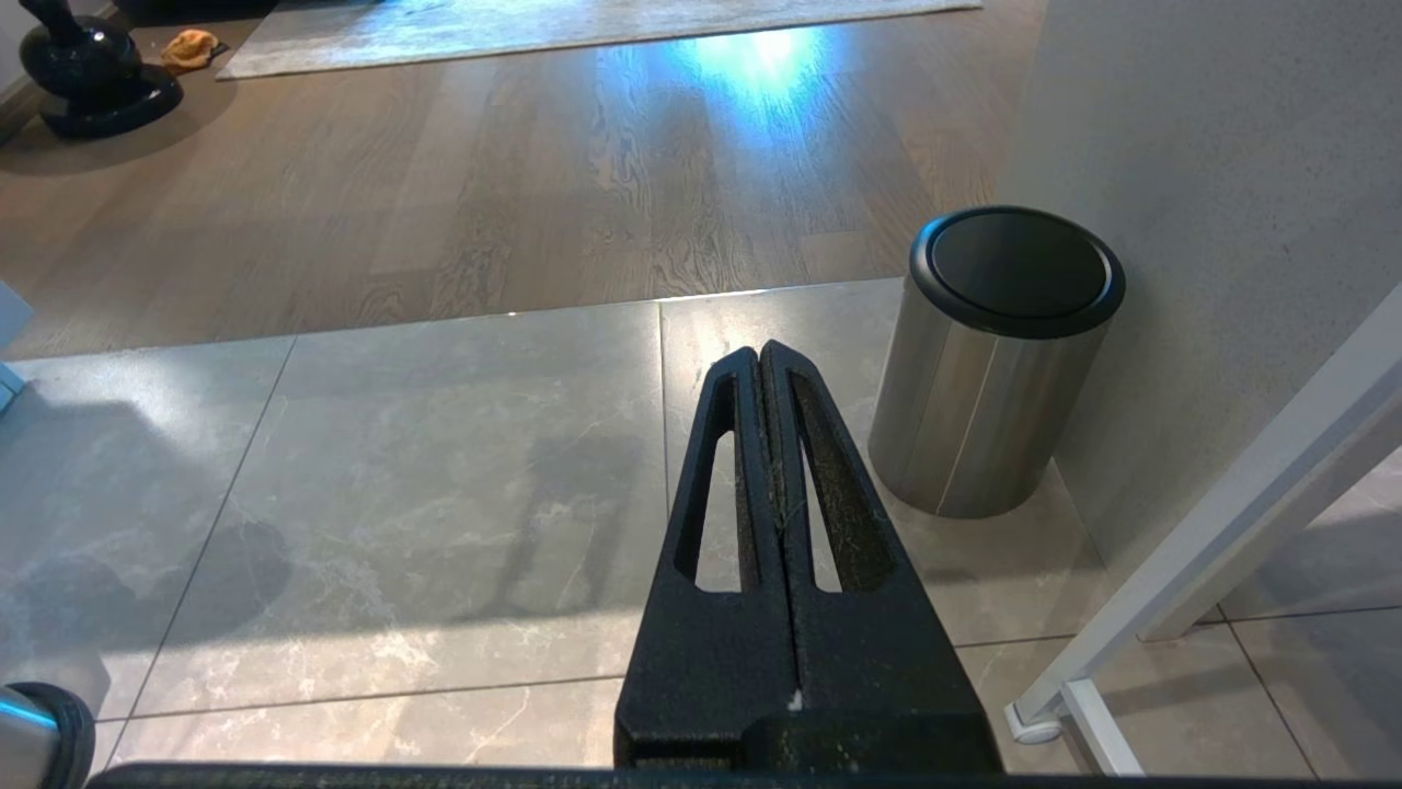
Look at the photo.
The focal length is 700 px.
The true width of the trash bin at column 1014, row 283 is 19.7 centimeters.
